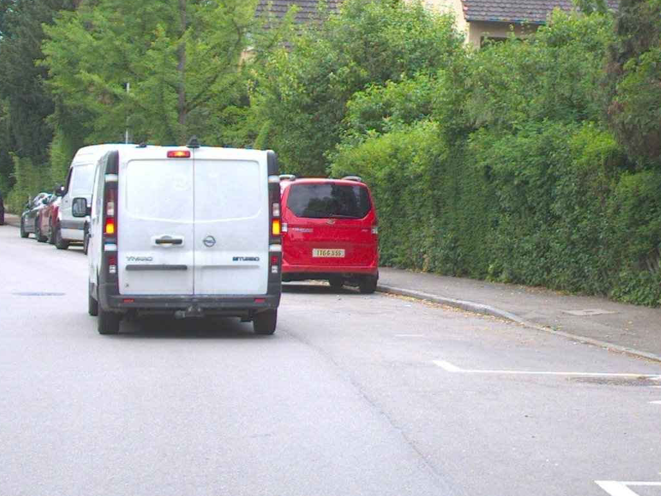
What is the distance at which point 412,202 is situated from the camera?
131ft

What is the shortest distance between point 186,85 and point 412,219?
27612mm

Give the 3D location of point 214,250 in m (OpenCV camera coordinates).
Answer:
(-1.14, 0.03, 21.70)

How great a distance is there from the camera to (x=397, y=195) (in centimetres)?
4049

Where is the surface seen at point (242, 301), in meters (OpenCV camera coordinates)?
(-0.87, 0.52, 21.74)

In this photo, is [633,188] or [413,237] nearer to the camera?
[633,188]

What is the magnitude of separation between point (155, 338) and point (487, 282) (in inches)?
516

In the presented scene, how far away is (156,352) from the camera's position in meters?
21.4

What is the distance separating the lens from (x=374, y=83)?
1903 inches

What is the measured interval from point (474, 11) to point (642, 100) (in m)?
31.8

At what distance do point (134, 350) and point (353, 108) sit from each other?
27.5 m

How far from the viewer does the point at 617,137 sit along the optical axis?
28958 millimetres

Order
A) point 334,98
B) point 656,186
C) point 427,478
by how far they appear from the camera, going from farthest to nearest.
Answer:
1. point 334,98
2. point 656,186
3. point 427,478

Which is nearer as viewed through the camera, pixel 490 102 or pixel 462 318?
pixel 462 318

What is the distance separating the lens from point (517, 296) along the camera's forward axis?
30.2 metres

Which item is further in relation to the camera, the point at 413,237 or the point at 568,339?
the point at 413,237

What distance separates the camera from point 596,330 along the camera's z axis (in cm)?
2478

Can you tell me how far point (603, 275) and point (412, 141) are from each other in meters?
10.1

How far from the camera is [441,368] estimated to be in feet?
64.5

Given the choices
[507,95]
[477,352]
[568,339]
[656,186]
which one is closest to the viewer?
[477,352]

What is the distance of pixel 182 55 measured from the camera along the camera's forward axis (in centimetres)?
6626

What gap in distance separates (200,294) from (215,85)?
4793cm

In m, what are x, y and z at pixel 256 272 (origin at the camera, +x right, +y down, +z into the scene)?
(-0.73, 0.24, 21.77)
